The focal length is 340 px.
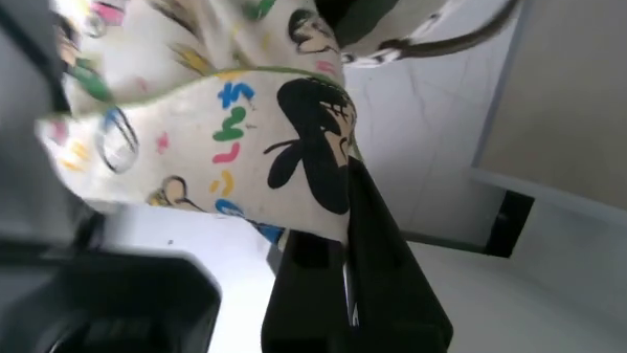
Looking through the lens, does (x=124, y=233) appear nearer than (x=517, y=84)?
Yes

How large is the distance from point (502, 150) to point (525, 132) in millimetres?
76

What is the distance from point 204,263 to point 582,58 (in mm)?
999

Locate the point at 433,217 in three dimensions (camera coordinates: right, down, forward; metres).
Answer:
(0.360, 0.123, 1.036)

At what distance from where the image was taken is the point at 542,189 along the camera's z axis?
86.6 cm

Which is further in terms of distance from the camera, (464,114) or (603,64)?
(464,114)

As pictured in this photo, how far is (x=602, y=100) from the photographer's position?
0.759 metres

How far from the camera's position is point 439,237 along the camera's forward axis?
1075 mm

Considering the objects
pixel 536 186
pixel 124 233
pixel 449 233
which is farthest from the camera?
pixel 449 233

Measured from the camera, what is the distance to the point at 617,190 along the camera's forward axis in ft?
2.407

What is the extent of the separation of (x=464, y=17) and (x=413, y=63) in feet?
0.638

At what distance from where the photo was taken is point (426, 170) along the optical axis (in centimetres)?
96.1

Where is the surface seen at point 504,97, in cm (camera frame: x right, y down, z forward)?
(52.7, -21.9, 94.7)

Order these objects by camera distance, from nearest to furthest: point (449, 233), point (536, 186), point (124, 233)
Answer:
point (124, 233), point (536, 186), point (449, 233)

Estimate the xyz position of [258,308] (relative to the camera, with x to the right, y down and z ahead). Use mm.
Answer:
(-143, 332, 853)

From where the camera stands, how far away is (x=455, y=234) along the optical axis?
3.620ft

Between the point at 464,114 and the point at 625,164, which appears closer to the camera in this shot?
the point at 625,164

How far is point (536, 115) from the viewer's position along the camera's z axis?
87.4 cm

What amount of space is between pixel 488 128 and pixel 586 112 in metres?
0.237

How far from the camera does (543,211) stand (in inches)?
39.20

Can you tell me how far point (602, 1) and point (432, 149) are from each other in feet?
1.624

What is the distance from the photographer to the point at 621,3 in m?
0.756

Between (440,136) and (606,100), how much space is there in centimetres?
35.8
